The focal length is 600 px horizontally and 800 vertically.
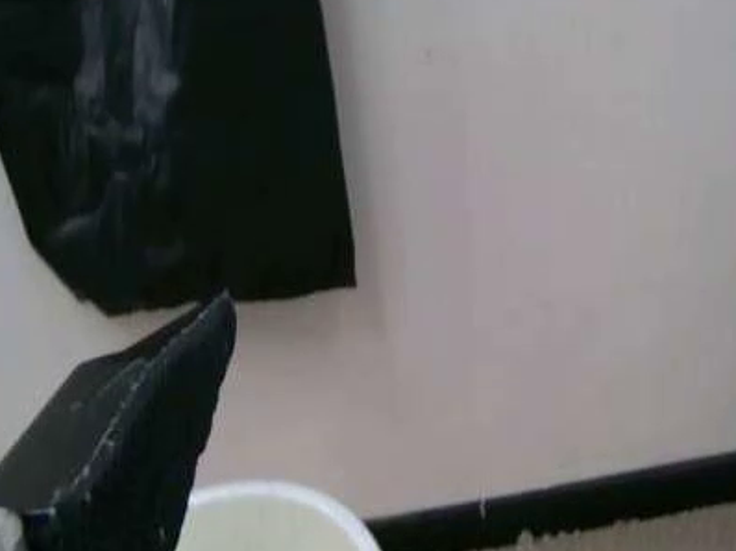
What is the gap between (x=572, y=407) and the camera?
2.092 ft

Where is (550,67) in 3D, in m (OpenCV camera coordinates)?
(0.171, -0.146, 0.553)

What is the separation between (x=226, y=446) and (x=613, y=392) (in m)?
0.436

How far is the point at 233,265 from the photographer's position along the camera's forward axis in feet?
1.901

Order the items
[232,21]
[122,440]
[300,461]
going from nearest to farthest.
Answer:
[122,440] < [232,21] < [300,461]

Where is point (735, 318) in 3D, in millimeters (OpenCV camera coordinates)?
(384, 34, 591)

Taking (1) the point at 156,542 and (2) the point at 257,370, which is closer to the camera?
(1) the point at 156,542

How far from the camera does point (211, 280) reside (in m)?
0.587

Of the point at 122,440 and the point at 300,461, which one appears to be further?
the point at 300,461

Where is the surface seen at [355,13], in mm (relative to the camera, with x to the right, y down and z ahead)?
(-10, -180, 561)

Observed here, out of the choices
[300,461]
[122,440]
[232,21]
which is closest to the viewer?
[122,440]

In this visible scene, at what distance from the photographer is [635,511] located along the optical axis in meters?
0.642

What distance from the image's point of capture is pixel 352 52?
1.867 feet

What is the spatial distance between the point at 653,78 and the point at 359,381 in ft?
1.233

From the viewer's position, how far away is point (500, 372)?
637mm

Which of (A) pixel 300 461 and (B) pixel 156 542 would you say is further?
(A) pixel 300 461

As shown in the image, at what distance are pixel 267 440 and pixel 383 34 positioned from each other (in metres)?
0.359

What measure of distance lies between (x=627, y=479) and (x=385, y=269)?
325 mm

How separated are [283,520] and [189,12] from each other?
32.3 cm

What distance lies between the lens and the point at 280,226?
0.562m

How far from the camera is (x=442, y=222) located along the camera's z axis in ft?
1.981

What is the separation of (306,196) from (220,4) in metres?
0.138

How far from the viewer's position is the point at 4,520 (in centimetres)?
7.1
